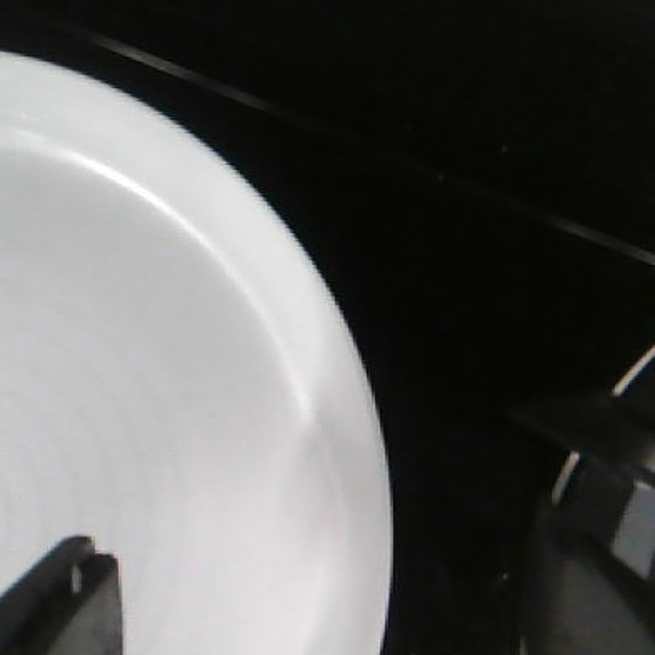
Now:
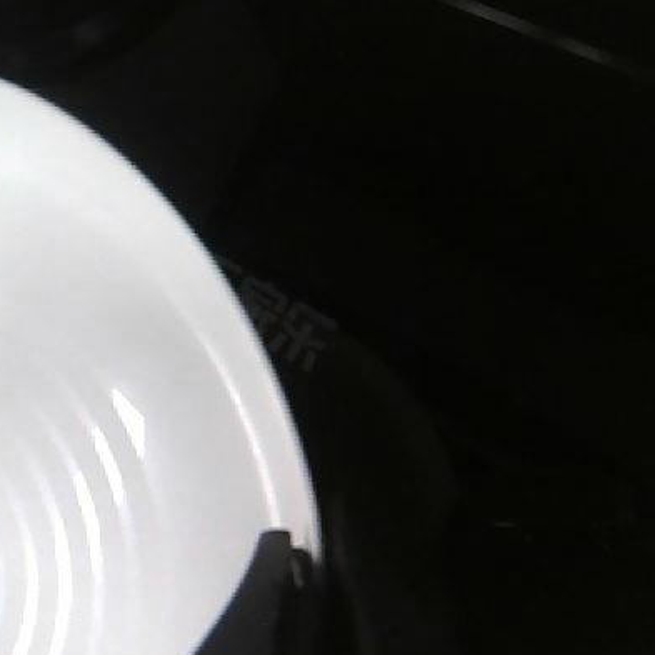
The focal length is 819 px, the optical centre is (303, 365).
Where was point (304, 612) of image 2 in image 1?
on the gripper
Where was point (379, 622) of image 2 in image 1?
on the gripper
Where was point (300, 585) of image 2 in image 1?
on the gripper
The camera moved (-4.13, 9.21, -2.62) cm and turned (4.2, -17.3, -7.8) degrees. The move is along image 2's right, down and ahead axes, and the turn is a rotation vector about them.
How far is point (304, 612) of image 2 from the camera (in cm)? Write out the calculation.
Match in image 1: it moves with the camera, so can't triangulate
Depth by eye: about 8.9 cm
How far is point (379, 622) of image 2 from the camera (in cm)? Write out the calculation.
Match in image 1: it moves with the camera, so can't triangulate
Depth by eye: about 8.6 cm
